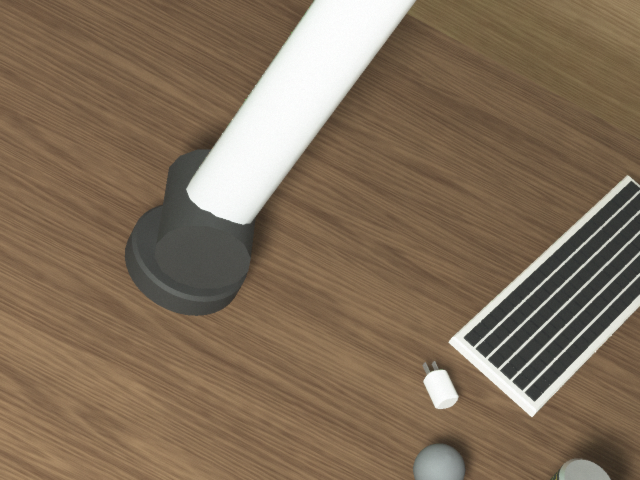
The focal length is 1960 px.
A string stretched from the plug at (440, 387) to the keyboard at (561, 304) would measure 0.25m.
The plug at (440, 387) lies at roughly 2.21m from the camera.
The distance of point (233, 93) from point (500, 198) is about 0.36m.
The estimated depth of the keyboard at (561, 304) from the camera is 2.38m.
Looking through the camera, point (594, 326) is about 2.38m away.
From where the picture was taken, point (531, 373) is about 2.29m away.
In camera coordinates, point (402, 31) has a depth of 2.61m.
